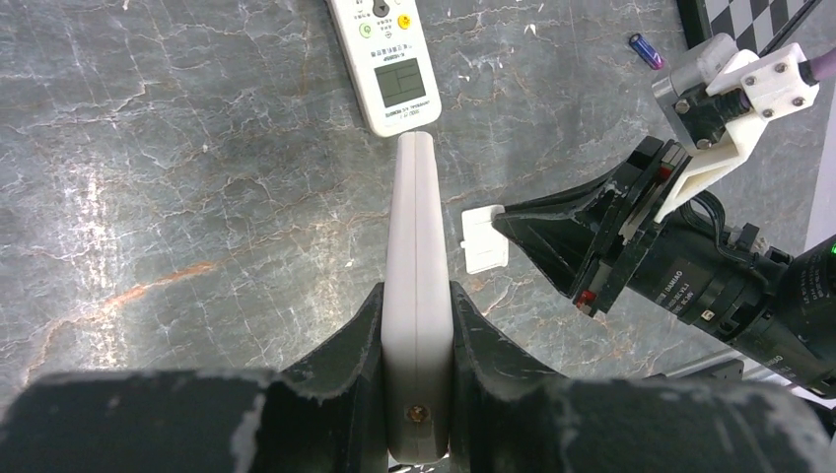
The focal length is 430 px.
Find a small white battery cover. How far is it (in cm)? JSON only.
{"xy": [486, 236], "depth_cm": 32.7}
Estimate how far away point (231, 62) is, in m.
0.22
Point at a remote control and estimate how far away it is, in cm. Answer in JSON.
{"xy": [398, 81], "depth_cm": 24.9}
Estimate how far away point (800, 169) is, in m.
0.59
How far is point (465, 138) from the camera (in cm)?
30.4
